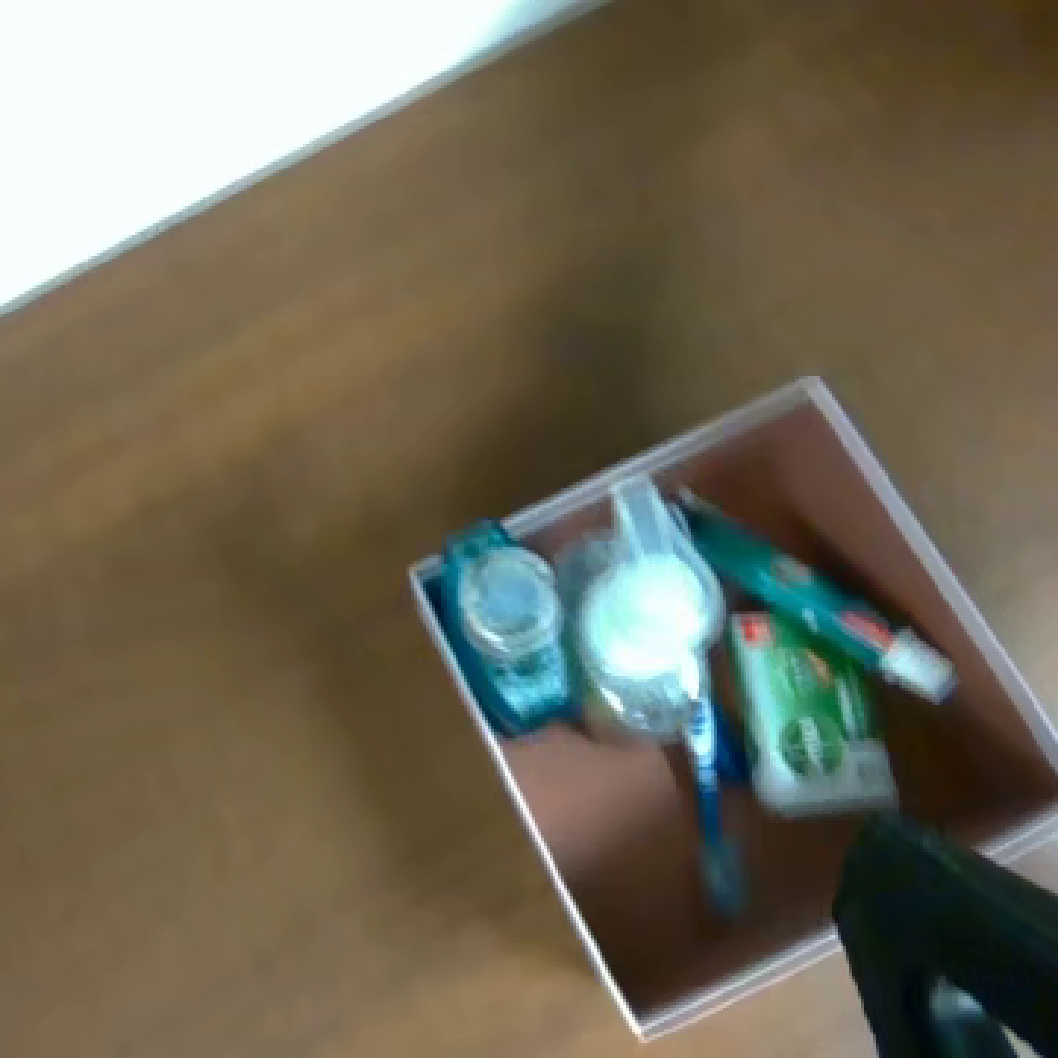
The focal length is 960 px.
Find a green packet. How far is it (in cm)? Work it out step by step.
Pixel: (821, 759)
Edges: (797, 626), (829, 811)
Size in pixels = sqrt((829 - 797)**2 + (811 - 626)**2) = 188 px
Physical size ~ 8.2 cm
Distance = focal length * physical size / size in pixels = 960 * 8.2 / 188 = 41.9 cm
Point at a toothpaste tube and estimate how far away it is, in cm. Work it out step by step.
Pixel: (736, 553)
Edges: (685, 522), (952, 689)
Size in pixels = sqrt((952 - 685)**2 + (689 - 522)**2) = 315 px
Physical size ~ 13.4 cm
Distance = focal length * physical size / size in pixels = 960 * 13.4 / 315 = 40.8 cm
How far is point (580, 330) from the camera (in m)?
0.514
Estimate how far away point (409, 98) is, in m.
0.564
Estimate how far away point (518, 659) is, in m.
0.324
